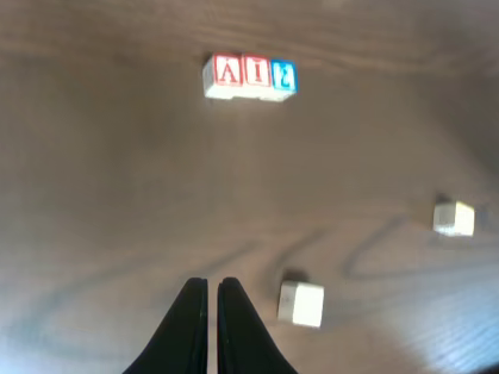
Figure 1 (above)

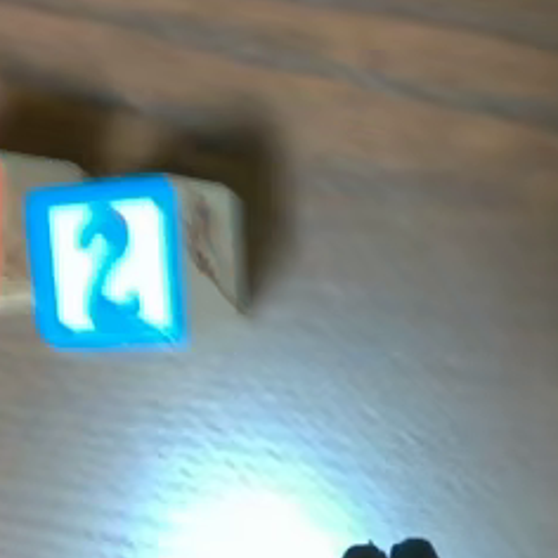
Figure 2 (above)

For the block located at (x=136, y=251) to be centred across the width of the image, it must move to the right.
